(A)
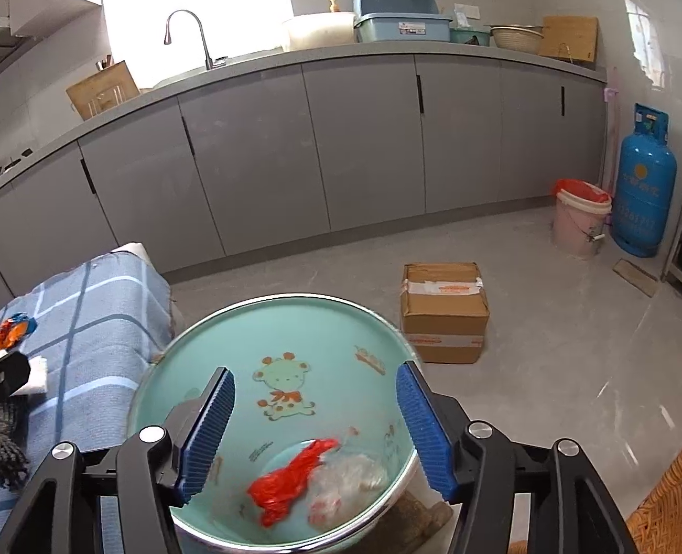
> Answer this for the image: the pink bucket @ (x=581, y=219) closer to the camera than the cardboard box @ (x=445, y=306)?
Nope.
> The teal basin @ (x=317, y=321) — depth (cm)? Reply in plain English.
Depth: 29.1 cm.
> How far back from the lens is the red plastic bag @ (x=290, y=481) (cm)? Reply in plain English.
It's about 31.8 cm away.
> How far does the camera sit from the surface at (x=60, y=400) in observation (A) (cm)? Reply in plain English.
Depth: 19.5 cm.
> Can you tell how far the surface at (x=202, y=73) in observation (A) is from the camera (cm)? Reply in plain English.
Looks like 82.6 cm.
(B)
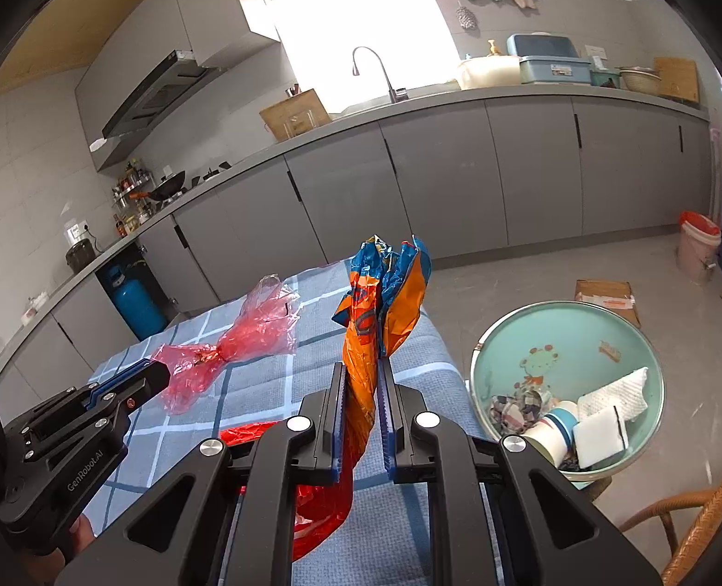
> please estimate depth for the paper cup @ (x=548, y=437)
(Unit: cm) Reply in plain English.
Somewhere near 22.9 cm.
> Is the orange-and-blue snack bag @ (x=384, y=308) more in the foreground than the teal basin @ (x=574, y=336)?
Yep.
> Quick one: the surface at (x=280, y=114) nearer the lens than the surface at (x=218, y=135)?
Yep.
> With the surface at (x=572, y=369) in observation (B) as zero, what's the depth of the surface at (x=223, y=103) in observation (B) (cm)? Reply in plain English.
By about 113.5 cm.
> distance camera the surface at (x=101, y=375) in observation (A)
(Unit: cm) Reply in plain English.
Looks like 22.2 cm.
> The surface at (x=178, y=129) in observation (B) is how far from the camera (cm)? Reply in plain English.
About 156.7 cm from the camera.
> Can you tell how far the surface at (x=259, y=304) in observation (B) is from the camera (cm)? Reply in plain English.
Approximately 16.0 cm.
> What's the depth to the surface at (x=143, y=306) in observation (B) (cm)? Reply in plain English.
156.6 cm.
